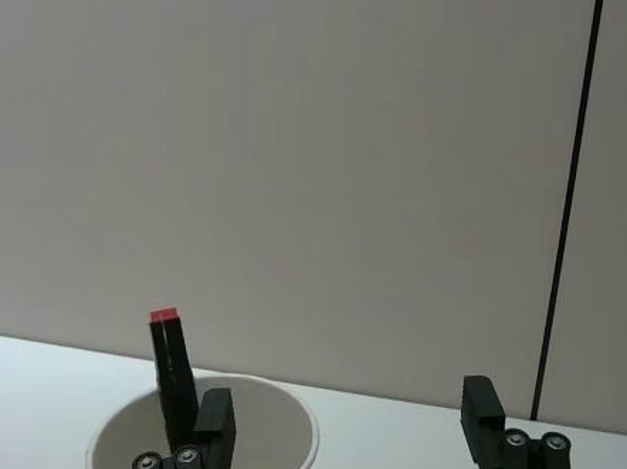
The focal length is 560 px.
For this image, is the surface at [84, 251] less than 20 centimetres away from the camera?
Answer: no
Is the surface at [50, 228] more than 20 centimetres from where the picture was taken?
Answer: yes
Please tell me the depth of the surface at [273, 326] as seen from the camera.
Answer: 44.0 centimetres
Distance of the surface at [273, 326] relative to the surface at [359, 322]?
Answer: 7.1 centimetres
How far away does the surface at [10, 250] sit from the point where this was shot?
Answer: 49.4 centimetres
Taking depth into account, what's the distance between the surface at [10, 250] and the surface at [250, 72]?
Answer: 27.8 centimetres
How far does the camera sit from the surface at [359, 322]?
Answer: 41.6 centimetres
